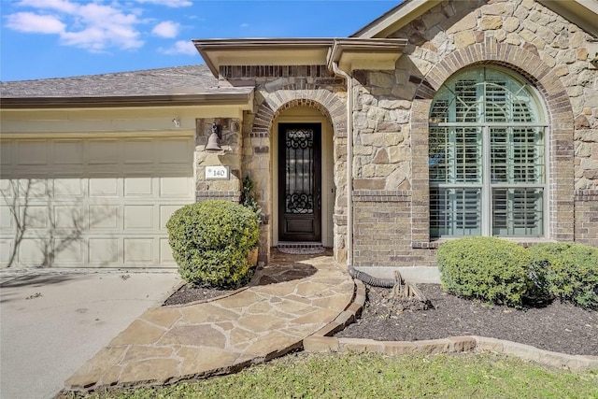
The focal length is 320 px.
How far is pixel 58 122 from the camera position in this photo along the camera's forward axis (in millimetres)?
5684

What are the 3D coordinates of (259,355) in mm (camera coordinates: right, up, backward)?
(-363, -1427, -2918)

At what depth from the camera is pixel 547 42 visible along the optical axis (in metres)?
5.27

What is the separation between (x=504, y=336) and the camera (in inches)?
135

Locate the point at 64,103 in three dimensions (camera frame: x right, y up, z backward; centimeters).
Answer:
(-390, 160, -529)

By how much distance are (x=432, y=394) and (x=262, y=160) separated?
4404mm

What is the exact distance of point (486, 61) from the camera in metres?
5.21

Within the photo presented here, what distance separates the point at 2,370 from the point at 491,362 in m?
4.40

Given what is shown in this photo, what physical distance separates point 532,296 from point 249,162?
15.8ft

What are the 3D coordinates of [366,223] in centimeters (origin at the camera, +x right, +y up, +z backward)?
(111, -40, -522)

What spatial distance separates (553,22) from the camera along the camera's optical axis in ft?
17.4

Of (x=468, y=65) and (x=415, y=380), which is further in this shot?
(x=468, y=65)

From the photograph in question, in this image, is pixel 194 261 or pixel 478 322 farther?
pixel 194 261

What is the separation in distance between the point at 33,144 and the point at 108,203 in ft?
5.92

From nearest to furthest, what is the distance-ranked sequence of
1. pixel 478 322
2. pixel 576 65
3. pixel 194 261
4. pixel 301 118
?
pixel 478 322
pixel 194 261
pixel 576 65
pixel 301 118

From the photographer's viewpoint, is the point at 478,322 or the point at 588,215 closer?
the point at 478,322

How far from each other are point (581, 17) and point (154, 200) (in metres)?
7.95

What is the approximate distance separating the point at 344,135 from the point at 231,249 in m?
2.81

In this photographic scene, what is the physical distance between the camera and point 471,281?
164 inches

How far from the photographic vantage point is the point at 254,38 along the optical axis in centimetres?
530

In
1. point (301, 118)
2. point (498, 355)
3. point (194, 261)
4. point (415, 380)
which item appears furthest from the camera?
point (301, 118)

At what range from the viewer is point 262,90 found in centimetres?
576

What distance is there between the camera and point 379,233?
17.1 feet
